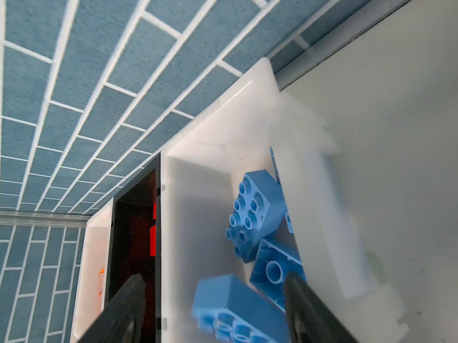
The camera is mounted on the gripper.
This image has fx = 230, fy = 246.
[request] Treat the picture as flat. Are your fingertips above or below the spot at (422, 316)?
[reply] above
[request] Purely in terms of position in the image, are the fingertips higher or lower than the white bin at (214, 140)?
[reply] lower
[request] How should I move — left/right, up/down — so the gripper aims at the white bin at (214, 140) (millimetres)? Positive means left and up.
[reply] -3, 14
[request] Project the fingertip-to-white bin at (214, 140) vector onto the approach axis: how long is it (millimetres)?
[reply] 107
